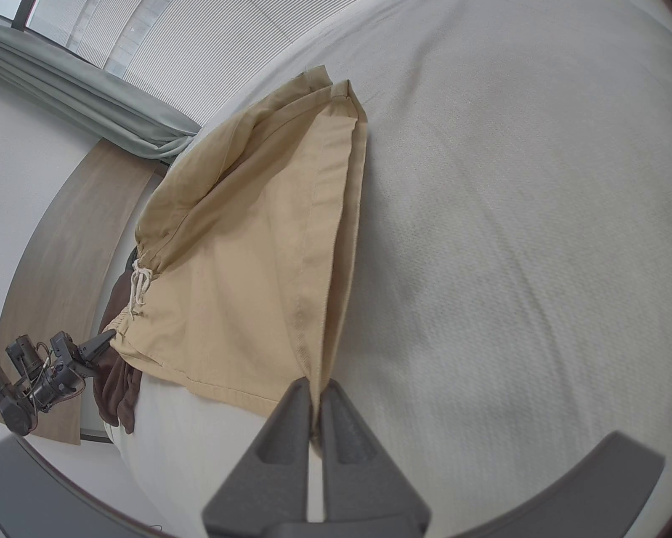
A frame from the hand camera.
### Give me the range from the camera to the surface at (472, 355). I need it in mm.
The camera is 81 mm from the surface at (472, 355).

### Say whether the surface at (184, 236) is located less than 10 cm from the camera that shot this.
No.

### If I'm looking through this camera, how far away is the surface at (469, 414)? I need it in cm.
7.3 cm.

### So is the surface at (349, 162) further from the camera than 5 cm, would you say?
Yes.

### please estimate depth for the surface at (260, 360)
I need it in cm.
13.0 cm from the camera.

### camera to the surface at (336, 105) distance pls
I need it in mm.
Looks like 149 mm.

